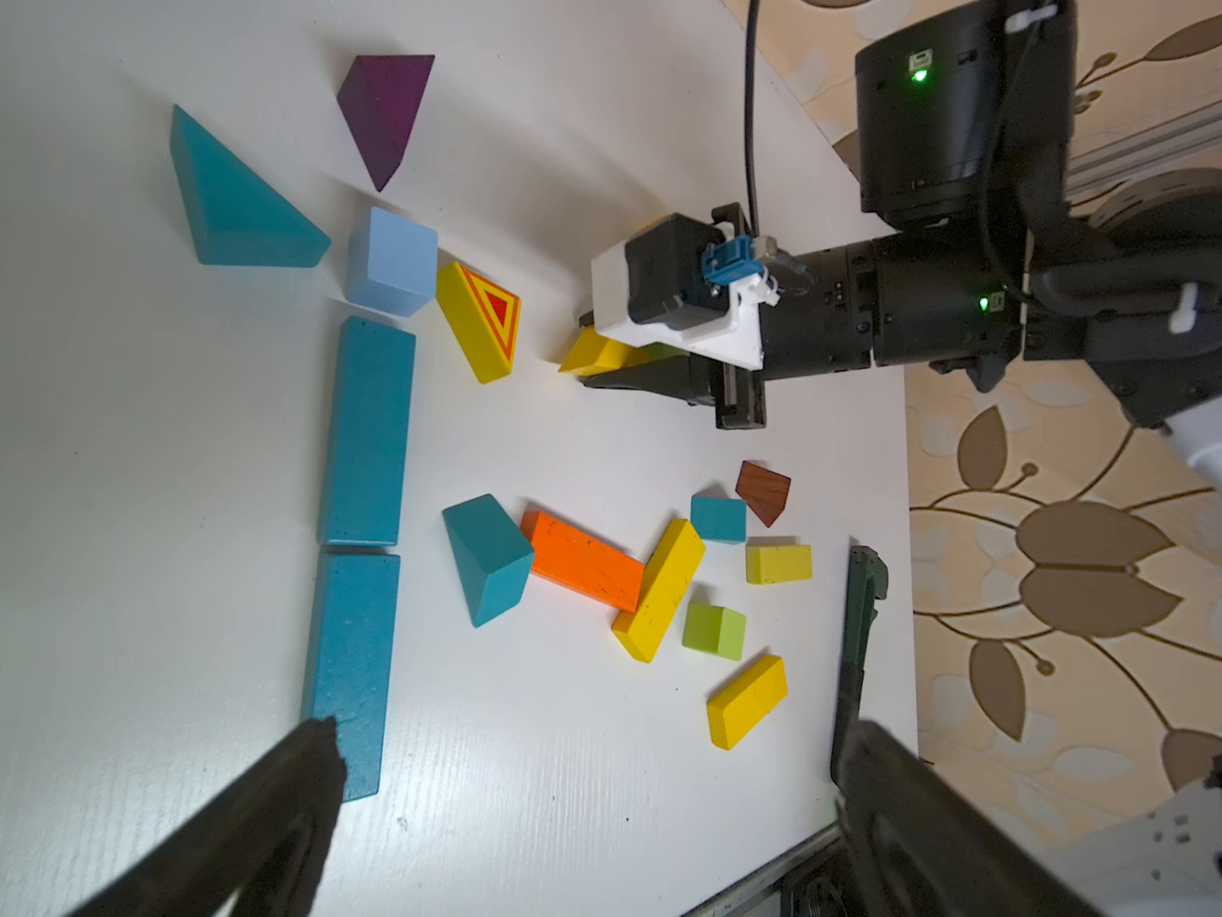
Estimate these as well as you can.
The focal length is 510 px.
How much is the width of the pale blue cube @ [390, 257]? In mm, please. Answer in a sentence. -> For the pale blue cube @ [390, 257], the width is 37 millimeters.
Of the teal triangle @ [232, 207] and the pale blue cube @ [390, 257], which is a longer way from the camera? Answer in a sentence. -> Of the teal triangle @ [232, 207] and the pale blue cube @ [390, 257], the one farther from the camera is the pale blue cube.
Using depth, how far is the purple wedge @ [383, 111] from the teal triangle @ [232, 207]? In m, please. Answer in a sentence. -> Taking depth into account, the purple wedge @ [383, 111] and the teal triangle @ [232, 207] are 0.078 meters apart.
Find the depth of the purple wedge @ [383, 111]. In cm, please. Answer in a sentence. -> The camera sees the purple wedge @ [383, 111] at a depth of 21.8 centimeters.
